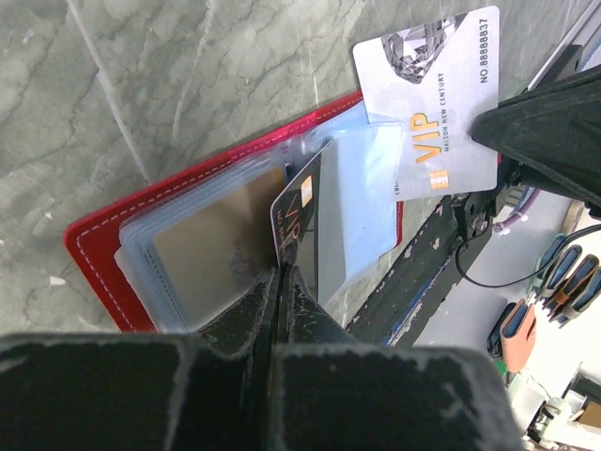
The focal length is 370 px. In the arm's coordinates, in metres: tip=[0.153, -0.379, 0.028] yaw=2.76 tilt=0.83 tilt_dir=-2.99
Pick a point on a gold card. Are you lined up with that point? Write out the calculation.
Gold card: pixel (213, 253)
Where the gripper would land if it went straight down: (267, 252)
Offset right in the picture ≈ -0.030 m
Offset up in the picture ≈ 0.017 m
Picture right, in the arm's axes = (cos(yaw), sin(yaw)) = (cos(2.76), sin(2.76)) = (-0.928, 0.372)
Picture up, in the arm's axes = (-sin(yaw), cos(yaw)) = (-0.372, -0.928)
Move = offset right * picture right + offset up * picture up = -0.030 * (-0.928, 0.372) + 0.017 * (-0.372, -0.928) = (0.022, -0.027) m
New position = tip + move = (0.153, -0.379) + (0.022, -0.027) = (0.175, -0.406) m
Distance to move = sqrt(0.022^2 + (-0.027)^2) = 0.035 m
Lined up (within 0.02 m)? 0.035 >= 0.02, so no
